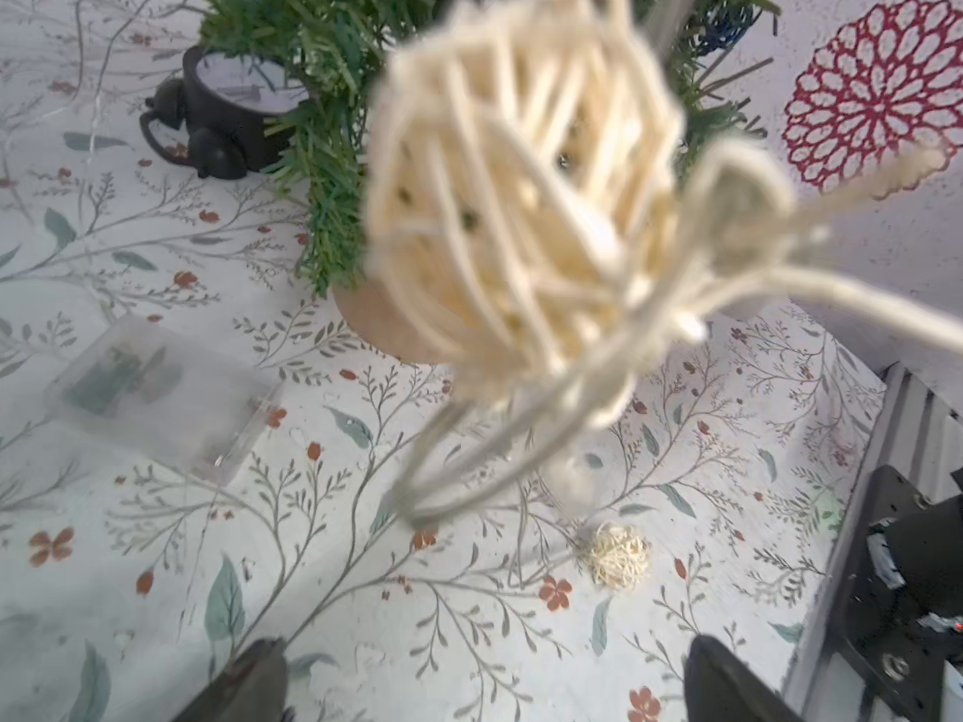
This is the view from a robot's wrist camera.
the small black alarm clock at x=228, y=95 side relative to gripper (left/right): left
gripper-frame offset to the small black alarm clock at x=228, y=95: 178 mm to the left / 103 mm up / 309 mm forward
